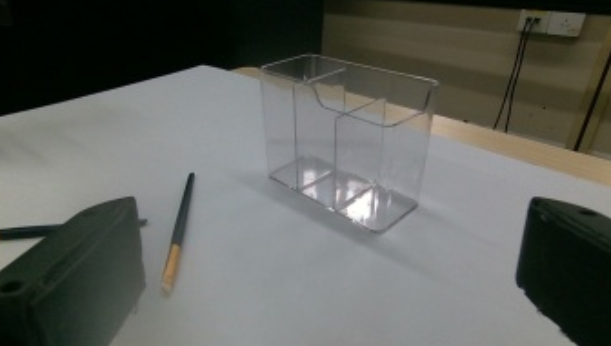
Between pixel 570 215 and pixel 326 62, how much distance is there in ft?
0.90

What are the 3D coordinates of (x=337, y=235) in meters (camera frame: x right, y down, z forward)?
(0.023, 0.046, 0.287)

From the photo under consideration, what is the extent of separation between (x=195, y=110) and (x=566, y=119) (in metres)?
1.28

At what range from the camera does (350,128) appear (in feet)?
0.87

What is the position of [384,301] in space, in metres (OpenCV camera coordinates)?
(0.047, 0.076, 0.233)

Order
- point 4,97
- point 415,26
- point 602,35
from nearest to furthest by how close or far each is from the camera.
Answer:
point 4,97 → point 602,35 → point 415,26

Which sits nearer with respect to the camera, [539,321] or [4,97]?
[539,321]

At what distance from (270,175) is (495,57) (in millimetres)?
1280

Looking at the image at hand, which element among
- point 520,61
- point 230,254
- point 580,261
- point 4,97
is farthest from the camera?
point 520,61

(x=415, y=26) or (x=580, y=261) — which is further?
(x=415, y=26)

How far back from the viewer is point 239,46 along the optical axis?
128.7 cm

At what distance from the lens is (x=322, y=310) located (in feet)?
0.74

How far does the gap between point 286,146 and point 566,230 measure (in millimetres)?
260

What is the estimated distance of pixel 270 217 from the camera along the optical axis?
0.31 metres

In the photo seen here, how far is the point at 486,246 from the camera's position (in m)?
0.27

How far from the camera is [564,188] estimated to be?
1.108ft

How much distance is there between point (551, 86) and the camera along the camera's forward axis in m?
1.30

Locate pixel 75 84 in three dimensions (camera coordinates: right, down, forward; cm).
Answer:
(-60.2, -23.1, 101.5)

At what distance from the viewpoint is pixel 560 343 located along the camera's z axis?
0.21m

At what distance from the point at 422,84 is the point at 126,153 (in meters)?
0.30

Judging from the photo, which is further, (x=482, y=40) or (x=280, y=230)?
(x=482, y=40)

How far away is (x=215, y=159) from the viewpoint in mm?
396

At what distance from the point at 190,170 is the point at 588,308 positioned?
34.6 centimetres
